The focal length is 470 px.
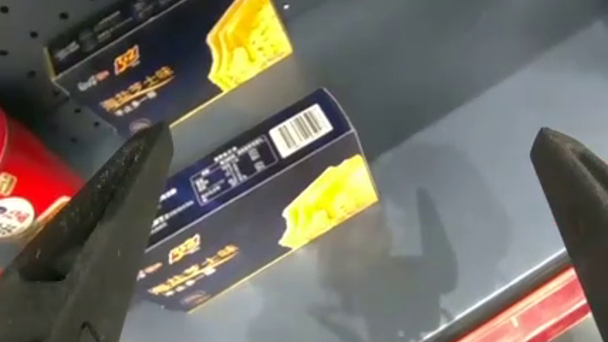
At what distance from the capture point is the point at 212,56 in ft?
1.21

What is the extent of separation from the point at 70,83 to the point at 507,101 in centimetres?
31.4

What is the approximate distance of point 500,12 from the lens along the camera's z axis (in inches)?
14.77

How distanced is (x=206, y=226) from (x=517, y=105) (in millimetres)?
239

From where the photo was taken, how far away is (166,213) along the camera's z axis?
244 millimetres

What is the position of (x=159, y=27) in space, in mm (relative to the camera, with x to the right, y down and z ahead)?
(-100, -100, 326)

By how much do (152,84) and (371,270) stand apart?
0.21m

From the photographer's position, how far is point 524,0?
37.4cm

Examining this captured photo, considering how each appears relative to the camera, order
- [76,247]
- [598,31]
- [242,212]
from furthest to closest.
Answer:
[598,31], [242,212], [76,247]

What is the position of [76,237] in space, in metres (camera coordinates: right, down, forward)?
(-0.042, 0.012, 0.088)

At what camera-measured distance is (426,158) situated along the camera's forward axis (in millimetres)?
337

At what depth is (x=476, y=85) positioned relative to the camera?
1.155 ft

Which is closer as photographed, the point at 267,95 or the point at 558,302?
the point at 558,302

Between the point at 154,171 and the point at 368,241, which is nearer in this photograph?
the point at 154,171

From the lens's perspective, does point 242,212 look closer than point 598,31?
Yes

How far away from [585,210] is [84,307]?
100 mm

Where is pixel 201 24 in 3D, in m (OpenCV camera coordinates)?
(-0.074, -0.106, 0.339)

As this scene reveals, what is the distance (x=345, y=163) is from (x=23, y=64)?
25.1 cm

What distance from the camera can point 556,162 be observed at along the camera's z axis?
0.11 metres

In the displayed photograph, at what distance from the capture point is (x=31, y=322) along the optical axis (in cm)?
7.1

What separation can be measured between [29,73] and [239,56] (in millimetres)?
157

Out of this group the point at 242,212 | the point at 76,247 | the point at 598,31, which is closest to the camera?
the point at 76,247

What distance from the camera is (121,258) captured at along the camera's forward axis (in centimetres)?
9.5
